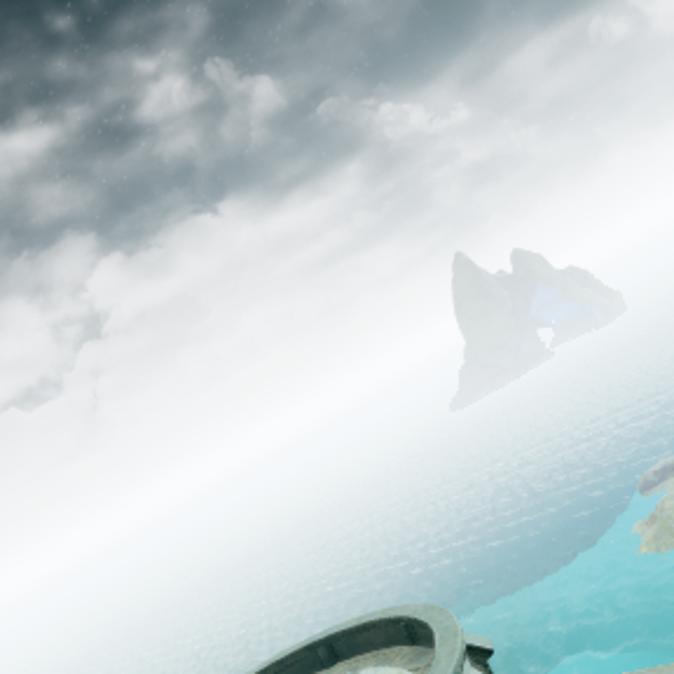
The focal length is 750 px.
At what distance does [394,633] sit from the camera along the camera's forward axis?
1011 inches

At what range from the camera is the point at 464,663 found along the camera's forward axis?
20.4 m

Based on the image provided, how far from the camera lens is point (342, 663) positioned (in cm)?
2679

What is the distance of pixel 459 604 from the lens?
7438 centimetres

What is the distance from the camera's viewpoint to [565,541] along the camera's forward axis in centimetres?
8747

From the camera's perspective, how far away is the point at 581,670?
1735 inches

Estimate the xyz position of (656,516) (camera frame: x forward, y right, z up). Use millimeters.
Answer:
(55823, 20948, -11066)

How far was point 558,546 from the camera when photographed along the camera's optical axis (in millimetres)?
87558

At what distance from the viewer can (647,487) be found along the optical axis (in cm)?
6375

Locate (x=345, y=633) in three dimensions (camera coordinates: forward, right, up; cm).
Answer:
(2675, 1, -920)

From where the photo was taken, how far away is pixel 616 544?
57545mm
